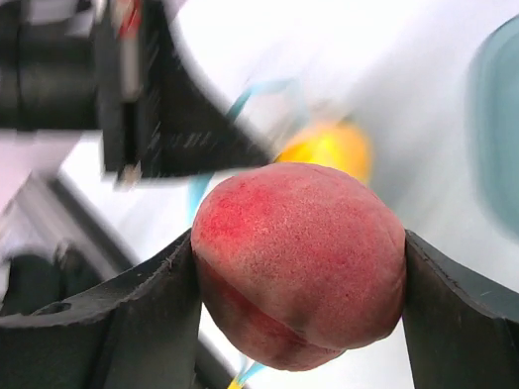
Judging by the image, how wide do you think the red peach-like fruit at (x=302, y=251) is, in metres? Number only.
0.066

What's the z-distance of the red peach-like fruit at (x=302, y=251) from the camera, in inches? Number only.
4.2

